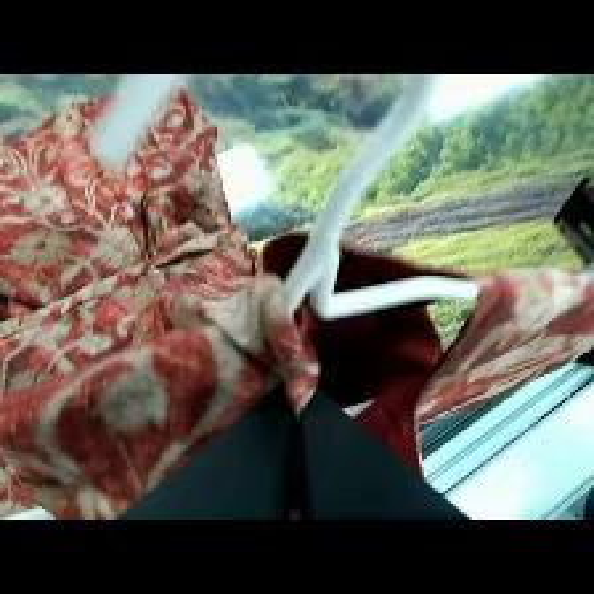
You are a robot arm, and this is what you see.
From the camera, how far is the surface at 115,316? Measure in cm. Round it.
52
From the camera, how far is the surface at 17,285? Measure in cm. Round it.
53
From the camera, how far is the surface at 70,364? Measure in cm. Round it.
49
